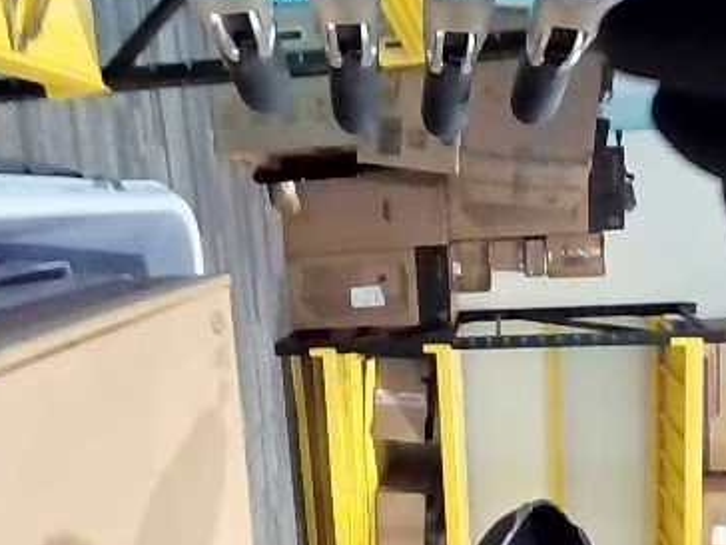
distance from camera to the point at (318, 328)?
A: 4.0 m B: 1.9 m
B: 1.9 m
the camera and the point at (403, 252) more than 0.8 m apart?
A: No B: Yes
B: Yes
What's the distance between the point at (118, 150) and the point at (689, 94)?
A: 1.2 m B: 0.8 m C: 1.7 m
A: 1.2 m
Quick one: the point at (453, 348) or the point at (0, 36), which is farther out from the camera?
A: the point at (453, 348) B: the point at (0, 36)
A: the point at (453, 348)
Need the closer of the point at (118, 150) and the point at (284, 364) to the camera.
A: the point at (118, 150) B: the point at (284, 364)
A: the point at (118, 150)
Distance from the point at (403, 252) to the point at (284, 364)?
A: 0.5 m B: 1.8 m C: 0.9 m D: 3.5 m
A: 0.5 m
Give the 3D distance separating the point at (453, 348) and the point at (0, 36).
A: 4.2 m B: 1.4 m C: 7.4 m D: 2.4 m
B: 1.4 m
